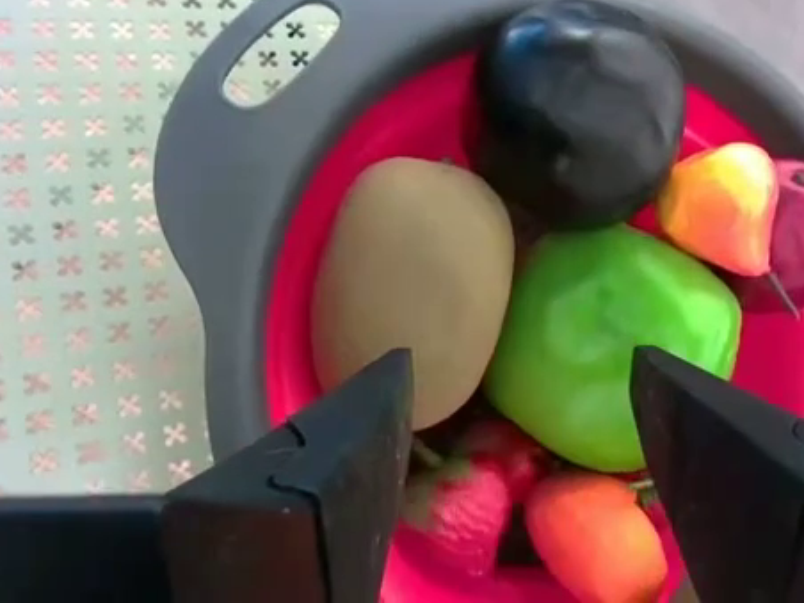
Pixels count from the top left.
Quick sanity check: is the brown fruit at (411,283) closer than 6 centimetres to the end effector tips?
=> Yes.
